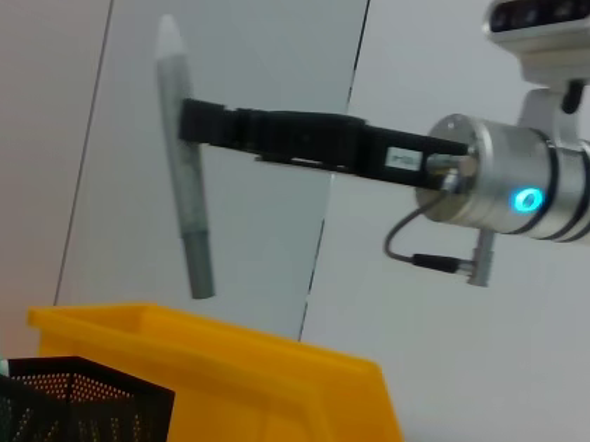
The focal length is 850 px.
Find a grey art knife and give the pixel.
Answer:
(180, 155)

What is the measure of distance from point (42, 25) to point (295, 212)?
41.1 centimetres

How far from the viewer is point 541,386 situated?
87.4 cm

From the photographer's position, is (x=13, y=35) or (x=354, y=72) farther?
(x=354, y=72)

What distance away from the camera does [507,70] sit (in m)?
0.915

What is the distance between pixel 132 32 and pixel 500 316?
479 millimetres

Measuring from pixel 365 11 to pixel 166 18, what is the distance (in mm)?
393

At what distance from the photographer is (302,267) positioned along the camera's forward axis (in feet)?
3.151

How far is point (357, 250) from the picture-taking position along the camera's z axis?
963 millimetres

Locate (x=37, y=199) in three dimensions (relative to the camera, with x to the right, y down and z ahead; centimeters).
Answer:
(-18.1, -1.5, 59.4)

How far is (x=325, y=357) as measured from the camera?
0.574 metres

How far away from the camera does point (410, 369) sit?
3.043 feet

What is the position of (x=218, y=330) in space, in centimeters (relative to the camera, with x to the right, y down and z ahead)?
(-5.4, 7.8, 60.0)

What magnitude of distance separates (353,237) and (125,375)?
558mm

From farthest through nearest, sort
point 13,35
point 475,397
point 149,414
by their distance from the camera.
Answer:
point 475,397 > point 13,35 > point 149,414

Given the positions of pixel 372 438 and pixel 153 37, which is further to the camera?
pixel 153 37

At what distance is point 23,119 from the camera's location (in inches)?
22.42

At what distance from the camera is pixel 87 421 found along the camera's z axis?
36.2 centimetres
